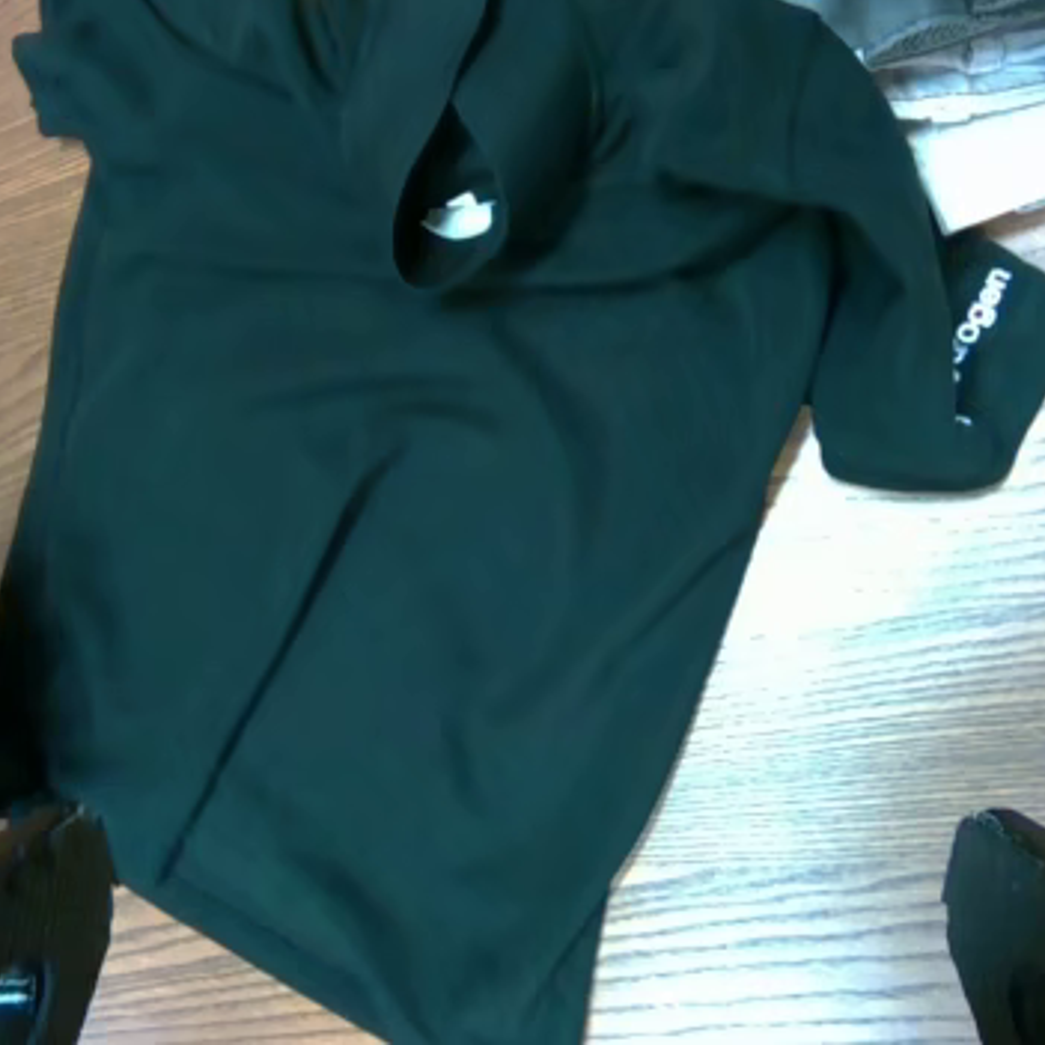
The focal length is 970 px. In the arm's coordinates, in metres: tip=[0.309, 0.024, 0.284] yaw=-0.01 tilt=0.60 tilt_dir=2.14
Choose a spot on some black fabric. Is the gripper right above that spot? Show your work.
Black fabric: pixel (406, 451)
Spot straight below the gripper: (803, 647)
Offset right in the image ≈ -0.173 m
Offset up in the image ≈ 0.082 m
Image right, in the arm's axes = (cos(yaw), sin(yaw)) = (cos(-0.01), sin(-0.01)) = (1.000, -0.010)
Image up, in the arm's axes = (-sin(yaw), cos(yaw)) = (0.010, 1.000)
Move = offset right × image right + offset up × image up = -0.173 × (1.000, -0.010) + 0.082 × (0.010, 1.000) = (-0.172, 0.084) m
New position = tip + move = (0.309, 0.024) + (-0.172, 0.084) = (0.137, 0.108) m
Length of the move = √((-0.172)² + 0.084²) = 0.191 m
Lined up (within 0.02 m)? 0.191 ≥ 0.02, so no
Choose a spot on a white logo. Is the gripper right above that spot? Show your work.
White logo: pixel (983, 314)
Spot straight below the gripper: (803, 647)
Offset right in the image ≈ 0.065 m
Offset up in the image ≈ 0.120 m
Image right, in the arm's axes = (cos(yaw), sin(yaw)) = (cos(-0.01), sin(-0.01)) = (1.000, -0.010)
Image up, in the arm's axes = (-sin(yaw), cos(yaw)) = (0.010, 1.000)
Move = offset right × image right + offset up × image up = 0.065 × (1.000, -0.010) + 0.120 × (0.010, 1.000) = (0.066, 0.119) m
New position = tip + move = (0.309, 0.024) + (0.066, 0.119) = (0.375, 0.143) m
Length of the move = √(0.066² + 0.119²) = 0.136 m
Lined up (within 0.02 m)? 0.136 ≥ 0.02, so no
